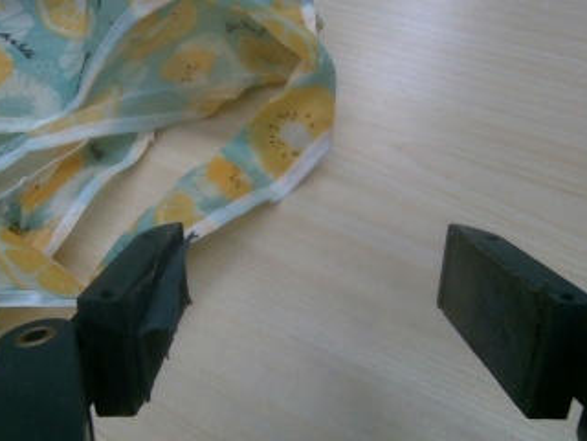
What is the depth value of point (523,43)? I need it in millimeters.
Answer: About 246 millimeters from the camera.
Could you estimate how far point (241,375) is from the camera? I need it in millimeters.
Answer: The depth is 137 millimeters.
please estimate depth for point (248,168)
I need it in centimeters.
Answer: Depth: 18.7 centimeters.
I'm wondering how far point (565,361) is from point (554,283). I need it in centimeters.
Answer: They're about 1.3 centimeters apart.
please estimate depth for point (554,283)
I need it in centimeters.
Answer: It's about 7.2 centimeters away.
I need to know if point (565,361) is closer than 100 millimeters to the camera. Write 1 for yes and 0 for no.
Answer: 1
